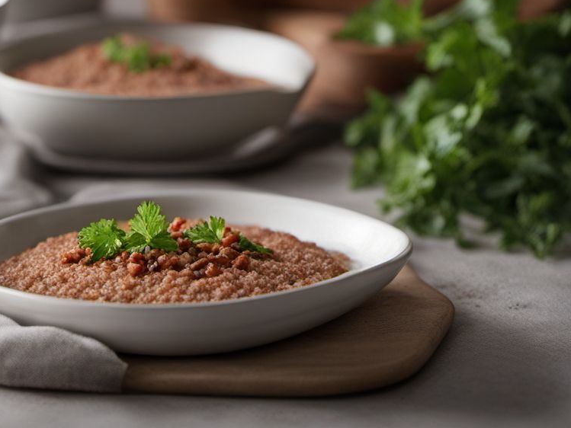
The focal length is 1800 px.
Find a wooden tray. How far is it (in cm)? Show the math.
Position in the image: (317, 352)
Opposite edges: (125, 390), (450, 322)
Size in the image = √((450 − 125)² + (390 − 322)²) = 332 px
Physical size ≈ 15.4 cm
Depth = focal length × physical size ÷ size in the image = 1800 × 15.4 ÷ 332 = 83.5 cm
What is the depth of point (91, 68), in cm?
117.1
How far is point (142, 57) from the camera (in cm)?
116.0
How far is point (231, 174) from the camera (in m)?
1.151
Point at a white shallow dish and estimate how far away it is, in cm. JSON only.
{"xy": [198, 317], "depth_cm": 80.9}
